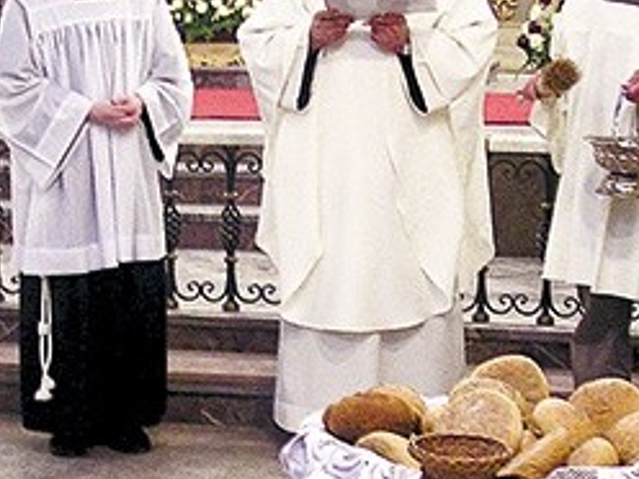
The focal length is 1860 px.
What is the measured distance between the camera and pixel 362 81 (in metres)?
5.93

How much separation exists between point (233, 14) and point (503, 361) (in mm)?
8377

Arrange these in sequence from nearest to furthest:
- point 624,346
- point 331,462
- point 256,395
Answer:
point 331,462 → point 624,346 → point 256,395

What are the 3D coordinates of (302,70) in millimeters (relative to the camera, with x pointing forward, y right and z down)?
(5930, -53, -532)

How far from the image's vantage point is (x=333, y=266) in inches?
237

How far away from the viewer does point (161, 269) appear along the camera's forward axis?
20.6ft

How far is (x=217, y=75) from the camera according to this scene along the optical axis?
12291mm

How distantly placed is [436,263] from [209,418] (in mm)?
1283

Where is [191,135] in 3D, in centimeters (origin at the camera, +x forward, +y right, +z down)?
(737, -50, -41)

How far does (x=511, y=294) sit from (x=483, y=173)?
56.5 inches

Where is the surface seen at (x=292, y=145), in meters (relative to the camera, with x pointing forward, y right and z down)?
(6.02, -0.09, -0.30)

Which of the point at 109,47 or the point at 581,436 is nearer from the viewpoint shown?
the point at 581,436

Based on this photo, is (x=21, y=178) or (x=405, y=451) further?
(x=21, y=178)

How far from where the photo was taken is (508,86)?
40.7 feet

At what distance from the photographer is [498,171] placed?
8358 mm

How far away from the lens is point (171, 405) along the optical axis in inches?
270

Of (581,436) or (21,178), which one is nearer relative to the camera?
(581,436)

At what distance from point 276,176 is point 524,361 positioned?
7.84 ft

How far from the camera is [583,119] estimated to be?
556cm

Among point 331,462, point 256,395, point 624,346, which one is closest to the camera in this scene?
point 331,462

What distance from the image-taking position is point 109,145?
611 cm

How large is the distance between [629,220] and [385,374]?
3.45ft

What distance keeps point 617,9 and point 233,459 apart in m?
1.97
